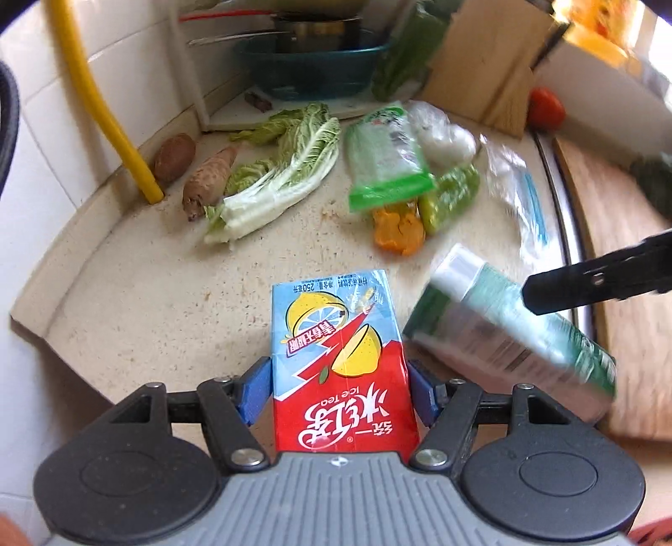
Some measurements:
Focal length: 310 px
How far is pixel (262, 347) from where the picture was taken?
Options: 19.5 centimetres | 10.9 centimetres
19.5 centimetres
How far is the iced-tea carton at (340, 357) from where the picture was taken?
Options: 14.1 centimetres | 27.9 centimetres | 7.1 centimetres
14.1 centimetres
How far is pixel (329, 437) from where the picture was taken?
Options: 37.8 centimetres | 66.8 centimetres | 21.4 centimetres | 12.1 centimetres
12.1 centimetres
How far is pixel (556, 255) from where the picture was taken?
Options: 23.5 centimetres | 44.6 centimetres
23.5 centimetres
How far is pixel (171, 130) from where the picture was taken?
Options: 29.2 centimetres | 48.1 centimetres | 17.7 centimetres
29.2 centimetres
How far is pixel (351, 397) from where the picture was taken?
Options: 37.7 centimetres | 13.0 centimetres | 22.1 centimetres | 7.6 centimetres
13.0 centimetres
